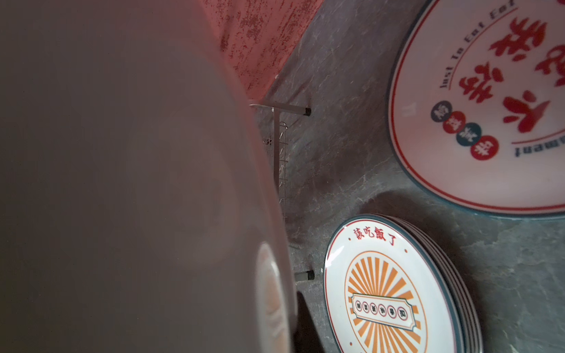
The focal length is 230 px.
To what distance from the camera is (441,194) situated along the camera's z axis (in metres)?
0.198

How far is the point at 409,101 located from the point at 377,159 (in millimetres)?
89

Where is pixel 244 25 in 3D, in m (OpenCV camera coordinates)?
(-0.093, -0.343, 0.552)

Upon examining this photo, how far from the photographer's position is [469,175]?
19.3 centimetres

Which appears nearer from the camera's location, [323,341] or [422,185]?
[422,185]

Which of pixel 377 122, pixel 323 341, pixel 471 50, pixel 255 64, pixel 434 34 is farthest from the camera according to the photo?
pixel 255 64

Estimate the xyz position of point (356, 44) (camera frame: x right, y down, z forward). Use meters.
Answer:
(0.117, -0.197, 0.370)

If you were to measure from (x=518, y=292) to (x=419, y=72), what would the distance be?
19.3 centimetres

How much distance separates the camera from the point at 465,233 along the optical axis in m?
0.216

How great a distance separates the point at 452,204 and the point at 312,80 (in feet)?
1.227

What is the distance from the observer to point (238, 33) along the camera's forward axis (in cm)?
57.4

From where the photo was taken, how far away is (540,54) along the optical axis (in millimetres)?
162

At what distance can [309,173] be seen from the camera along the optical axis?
47.6 cm

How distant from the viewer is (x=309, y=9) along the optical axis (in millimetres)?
524

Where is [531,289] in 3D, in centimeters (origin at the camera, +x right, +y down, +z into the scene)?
(18.2, 7.7, 17.5)

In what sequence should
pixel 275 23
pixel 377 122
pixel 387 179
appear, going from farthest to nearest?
1. pixel 275 23
2. pixel 377 122
3. pixel 387 179

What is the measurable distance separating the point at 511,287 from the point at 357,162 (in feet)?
0.665

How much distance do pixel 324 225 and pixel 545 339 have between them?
0.273m

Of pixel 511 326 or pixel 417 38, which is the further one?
pixel 417 38

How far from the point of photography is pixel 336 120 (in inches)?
15.95

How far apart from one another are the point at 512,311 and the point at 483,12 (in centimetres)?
22.3

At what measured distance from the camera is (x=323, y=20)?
46.5 cm

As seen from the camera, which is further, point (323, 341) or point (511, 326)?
point (323, 341)
